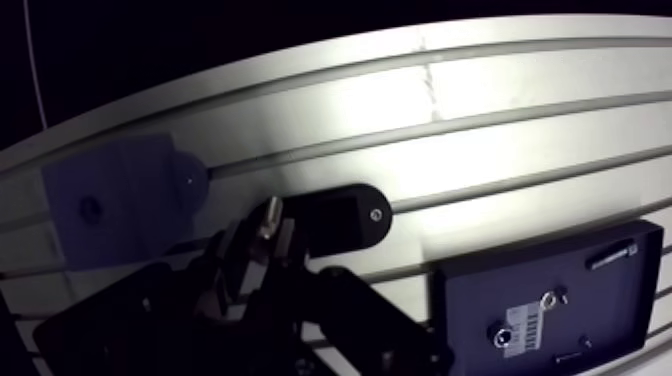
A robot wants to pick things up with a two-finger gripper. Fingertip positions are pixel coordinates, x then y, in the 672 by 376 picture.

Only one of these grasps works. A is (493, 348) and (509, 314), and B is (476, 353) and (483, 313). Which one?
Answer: A

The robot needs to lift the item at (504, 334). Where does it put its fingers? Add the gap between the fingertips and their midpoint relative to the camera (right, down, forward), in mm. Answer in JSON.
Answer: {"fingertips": [[479, 346], [518, 316]], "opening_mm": 40, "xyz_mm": [136, 109, 278]}

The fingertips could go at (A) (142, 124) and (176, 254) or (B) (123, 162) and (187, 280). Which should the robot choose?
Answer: A

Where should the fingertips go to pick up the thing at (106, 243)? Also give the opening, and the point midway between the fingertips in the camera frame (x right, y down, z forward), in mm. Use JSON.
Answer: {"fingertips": [[115, 133], [177, 250]], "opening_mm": 90, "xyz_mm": [-123, -4, 231]}

